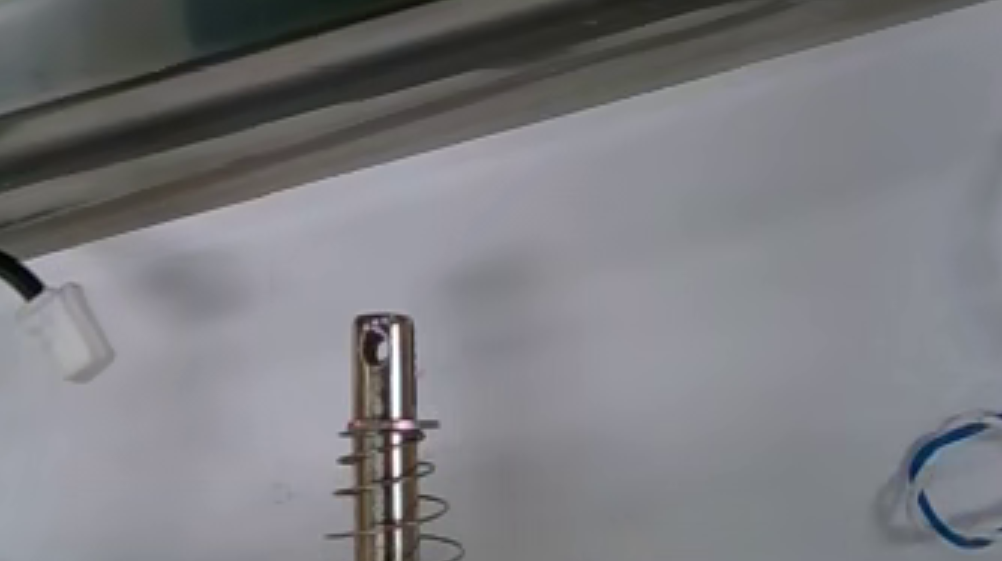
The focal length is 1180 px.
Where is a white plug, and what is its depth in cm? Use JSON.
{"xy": [67, 325], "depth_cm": 12.5}
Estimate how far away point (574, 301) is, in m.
0.13
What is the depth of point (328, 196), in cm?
12.9
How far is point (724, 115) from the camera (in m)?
0.13
